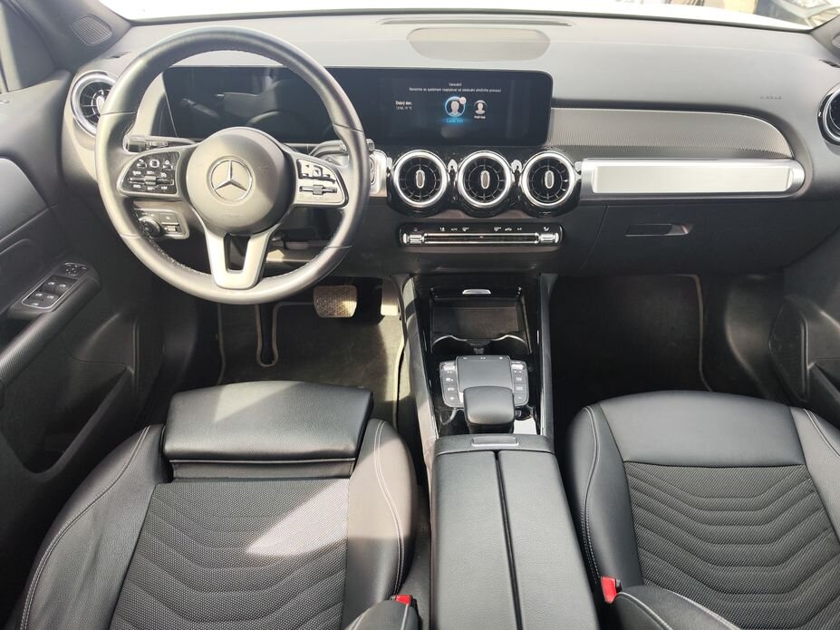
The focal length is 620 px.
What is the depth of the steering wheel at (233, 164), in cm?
88.5
